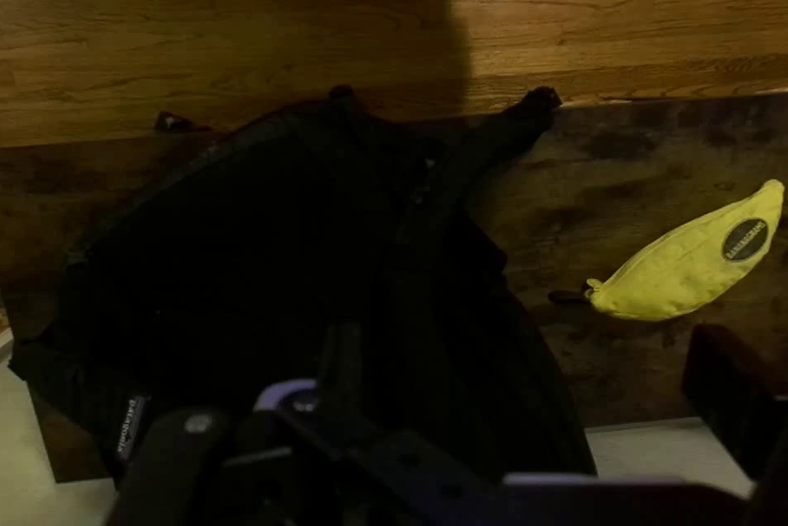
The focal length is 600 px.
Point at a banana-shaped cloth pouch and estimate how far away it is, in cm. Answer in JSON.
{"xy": [689, 266], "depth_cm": 58.2}
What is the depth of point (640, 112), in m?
0.58
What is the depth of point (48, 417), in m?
0.63
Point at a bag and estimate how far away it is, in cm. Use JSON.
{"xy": [301, 248], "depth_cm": 51.3}
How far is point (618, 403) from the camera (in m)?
0.68
